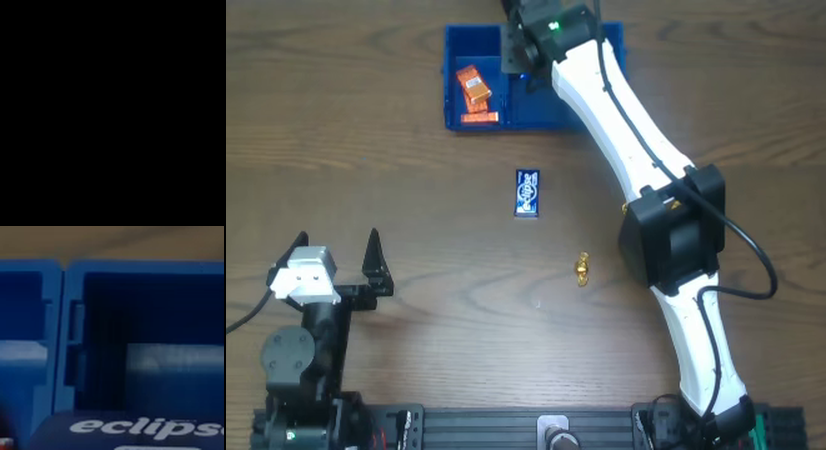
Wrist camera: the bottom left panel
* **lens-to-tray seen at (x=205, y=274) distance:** 17 cm
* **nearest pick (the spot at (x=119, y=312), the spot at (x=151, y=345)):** The spot at (x=119, y=312)
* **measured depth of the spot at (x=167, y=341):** 24 cm
